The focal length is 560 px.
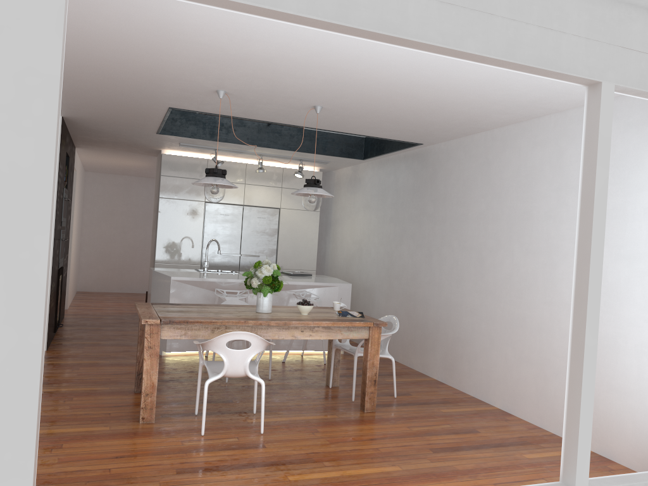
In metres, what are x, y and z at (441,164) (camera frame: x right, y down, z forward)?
(1.26, -0.84, 6.02)

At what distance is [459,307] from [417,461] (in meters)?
2.25

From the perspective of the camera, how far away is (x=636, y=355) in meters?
3.68

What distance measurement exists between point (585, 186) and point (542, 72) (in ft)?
2.08

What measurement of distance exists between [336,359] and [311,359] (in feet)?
3.92

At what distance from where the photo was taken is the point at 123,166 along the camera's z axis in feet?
34.0

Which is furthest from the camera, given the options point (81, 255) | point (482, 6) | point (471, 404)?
point (81, 255)

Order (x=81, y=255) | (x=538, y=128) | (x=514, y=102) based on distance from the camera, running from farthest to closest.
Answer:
(x=81, y=255) → (x=538, y=128) → (x=514, y=102)

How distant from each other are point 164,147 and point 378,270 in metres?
3.37

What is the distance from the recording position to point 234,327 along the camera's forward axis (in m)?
4.15

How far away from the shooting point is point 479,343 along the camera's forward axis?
5214mm

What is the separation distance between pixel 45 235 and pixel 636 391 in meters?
3.60

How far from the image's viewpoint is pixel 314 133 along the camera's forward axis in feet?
24.0

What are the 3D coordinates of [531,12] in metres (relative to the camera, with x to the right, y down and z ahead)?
(1.04, -1.16, 2.81)

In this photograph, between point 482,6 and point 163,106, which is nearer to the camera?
point 482,6

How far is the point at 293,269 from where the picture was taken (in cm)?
855

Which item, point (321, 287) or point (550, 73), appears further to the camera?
point (321, 287)

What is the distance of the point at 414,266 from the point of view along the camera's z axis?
21.1 feet

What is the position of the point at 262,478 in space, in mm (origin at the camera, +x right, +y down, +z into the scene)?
(-343, 1322, 3155)

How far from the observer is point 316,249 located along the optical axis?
868cm

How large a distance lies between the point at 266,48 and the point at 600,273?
229 centimetres

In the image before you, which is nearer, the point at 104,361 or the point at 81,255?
the point at 104,361

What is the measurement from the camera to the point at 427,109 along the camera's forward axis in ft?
15.3
